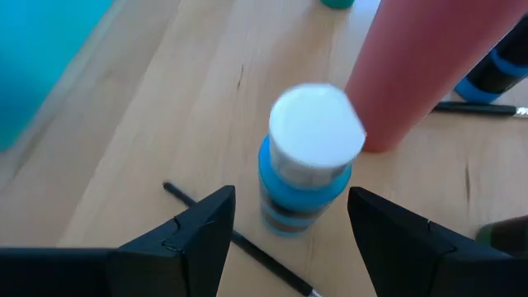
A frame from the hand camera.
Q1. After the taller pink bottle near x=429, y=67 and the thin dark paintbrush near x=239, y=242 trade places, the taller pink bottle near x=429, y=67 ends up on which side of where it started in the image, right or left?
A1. Left.

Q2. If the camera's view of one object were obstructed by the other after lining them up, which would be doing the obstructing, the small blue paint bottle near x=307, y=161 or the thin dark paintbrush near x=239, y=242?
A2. The small blue paint bottle.

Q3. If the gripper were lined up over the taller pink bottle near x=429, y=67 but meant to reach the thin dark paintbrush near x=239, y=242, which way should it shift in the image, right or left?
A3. Left.

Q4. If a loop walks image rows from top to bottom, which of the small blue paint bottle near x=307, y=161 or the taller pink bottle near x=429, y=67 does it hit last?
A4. The small blue paint bottle.

